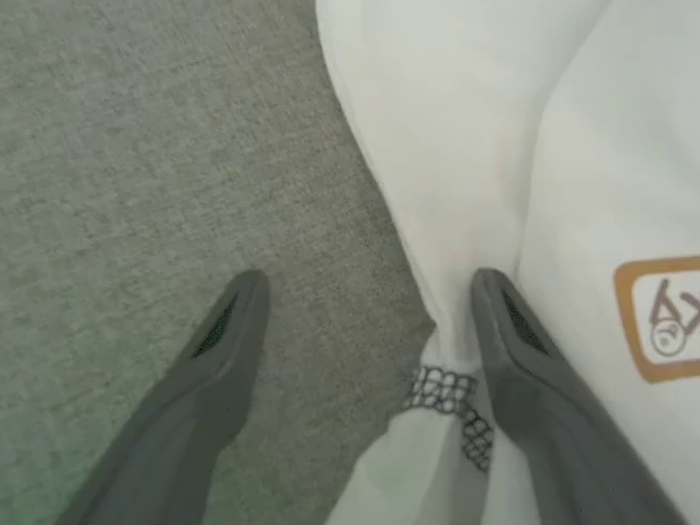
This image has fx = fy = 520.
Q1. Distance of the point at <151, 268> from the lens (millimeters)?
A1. 110 mm

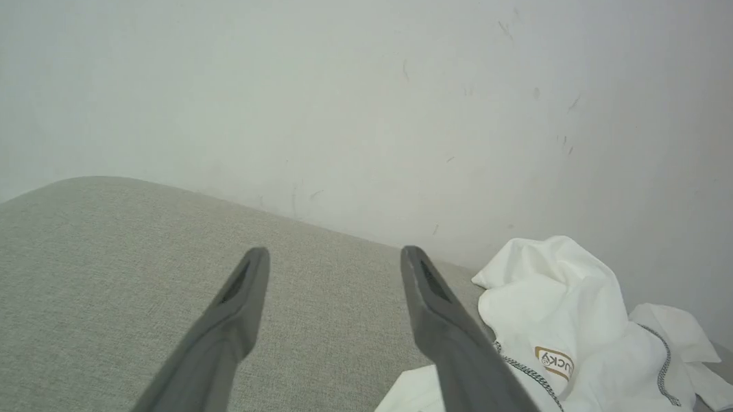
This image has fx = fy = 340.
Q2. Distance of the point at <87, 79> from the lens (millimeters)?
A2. 498 mm

